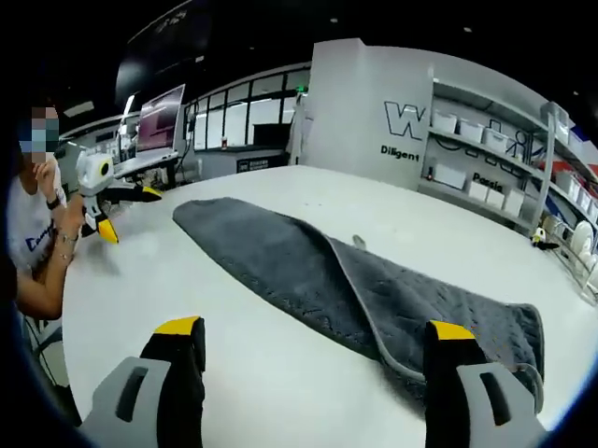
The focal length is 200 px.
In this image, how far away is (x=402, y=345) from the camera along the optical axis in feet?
0.492

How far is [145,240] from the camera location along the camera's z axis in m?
0.281

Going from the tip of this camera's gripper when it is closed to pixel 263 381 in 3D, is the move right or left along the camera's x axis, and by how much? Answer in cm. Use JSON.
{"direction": "left", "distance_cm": 4.9}

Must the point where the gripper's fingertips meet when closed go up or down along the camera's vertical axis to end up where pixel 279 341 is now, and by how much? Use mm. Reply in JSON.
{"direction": "down", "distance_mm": 47}

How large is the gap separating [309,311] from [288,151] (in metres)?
2.629

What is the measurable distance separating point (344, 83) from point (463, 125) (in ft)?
5.358

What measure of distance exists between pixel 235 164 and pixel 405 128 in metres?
2.146

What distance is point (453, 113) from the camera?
1.619 meters

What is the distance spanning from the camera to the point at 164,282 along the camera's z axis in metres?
0.204

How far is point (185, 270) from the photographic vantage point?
9.22 inches

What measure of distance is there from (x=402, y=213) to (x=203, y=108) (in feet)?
21.182

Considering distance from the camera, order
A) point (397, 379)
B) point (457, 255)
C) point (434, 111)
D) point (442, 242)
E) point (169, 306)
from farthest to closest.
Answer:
point (434, 111), point (442, 242), point (457, 255), point (169, 306), point (397, 379)

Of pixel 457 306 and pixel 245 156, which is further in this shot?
pixel 245 156

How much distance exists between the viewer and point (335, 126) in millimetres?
2408

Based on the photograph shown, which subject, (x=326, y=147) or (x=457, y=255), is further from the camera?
(x=326, y=147)

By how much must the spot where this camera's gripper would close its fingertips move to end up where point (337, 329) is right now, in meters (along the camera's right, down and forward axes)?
(0.015, 0.037, 0.045)

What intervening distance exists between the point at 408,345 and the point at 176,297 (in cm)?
25.9

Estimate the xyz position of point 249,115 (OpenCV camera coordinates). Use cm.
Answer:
(-139.3, -269.5, 378.9)

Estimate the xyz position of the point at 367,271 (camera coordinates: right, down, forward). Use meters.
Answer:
(0.071, 0.047, 0.232)

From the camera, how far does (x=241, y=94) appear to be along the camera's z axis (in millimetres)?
3671

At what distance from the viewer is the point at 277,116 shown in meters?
3.444

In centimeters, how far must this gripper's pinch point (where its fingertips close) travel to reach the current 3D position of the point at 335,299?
8.5

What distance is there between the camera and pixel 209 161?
89.40 inches

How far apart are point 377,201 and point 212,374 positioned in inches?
24.61

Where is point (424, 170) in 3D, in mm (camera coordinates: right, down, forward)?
(1429, -781, 2080)

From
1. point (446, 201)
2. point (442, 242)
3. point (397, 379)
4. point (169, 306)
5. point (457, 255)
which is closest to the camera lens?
point (397, 379)

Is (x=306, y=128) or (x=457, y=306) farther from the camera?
(x=306, y=128)
